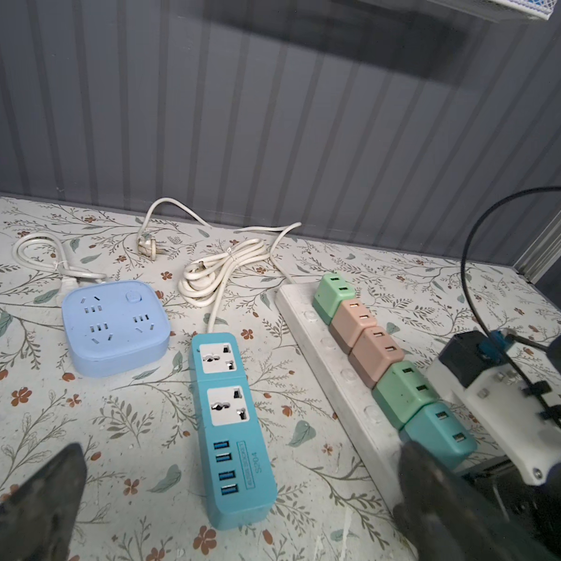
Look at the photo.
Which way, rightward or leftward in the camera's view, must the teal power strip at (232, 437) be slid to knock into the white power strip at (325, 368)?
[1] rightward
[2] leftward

1

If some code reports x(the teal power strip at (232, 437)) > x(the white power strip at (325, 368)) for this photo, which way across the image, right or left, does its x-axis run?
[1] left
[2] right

1

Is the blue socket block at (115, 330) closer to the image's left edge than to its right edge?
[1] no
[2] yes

2

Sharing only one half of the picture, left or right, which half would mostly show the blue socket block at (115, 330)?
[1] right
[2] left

2

